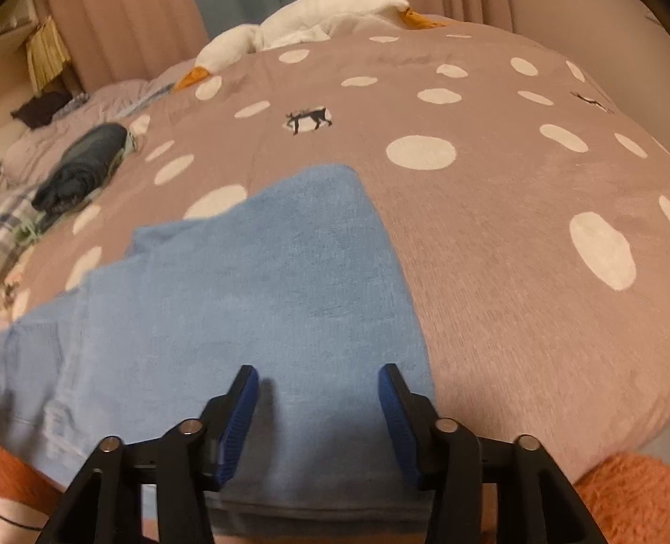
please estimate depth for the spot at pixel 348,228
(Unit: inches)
Around 6.3 in.
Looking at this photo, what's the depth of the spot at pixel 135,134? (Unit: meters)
Around 0.505 m.
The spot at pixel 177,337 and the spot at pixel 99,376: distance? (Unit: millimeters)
Around 77 mm.
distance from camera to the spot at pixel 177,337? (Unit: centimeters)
Around 14.4 cm.
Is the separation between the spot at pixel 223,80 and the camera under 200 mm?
No.
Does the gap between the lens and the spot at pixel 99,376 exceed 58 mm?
Yes.
